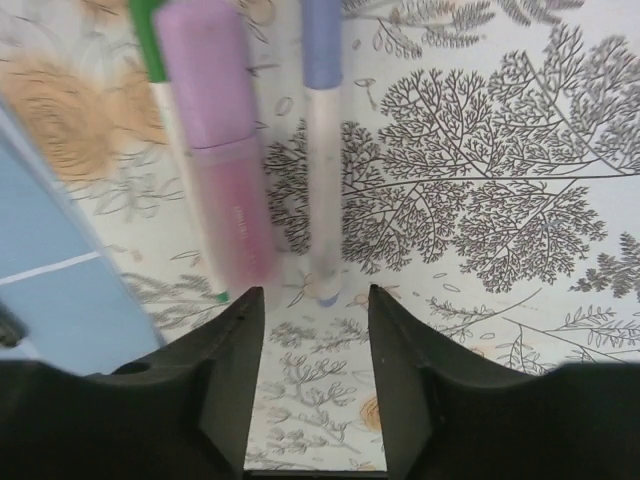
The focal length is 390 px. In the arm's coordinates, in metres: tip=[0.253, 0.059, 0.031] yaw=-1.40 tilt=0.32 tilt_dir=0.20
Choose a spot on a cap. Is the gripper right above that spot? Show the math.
Cap: at (201, 32)
Going straight down, the gripper lands at: (318, 256)
Offset right in the picture ≈ -0.032 m
Offset up in the picture ≈ 0.088 m
Picture right, in the arm's axes = (cos(yaw), sin(yaw)) = (cos(-1.40), sin(-1.40)) = (0.170, -0.985)
Picture up, in the arm's axes = (-sin(yaw), cos(yaw)) = (0.985, 0.170)
Move = offset right × picture right + offset up × picture up = -0.032 × (0.170, -0.985) + 0.088 × (0.985, 0.170) = (0.081, 0.046) m
New position = tip + move = (0.253, 0.059) + (0.081, 0.046) = (0.334, 0.105) m
Distance to move = √(0.081² + 0.046²) = 0.093 m
Lined up (within 0.02 m)? 0.093 ≥ 0.02, so no
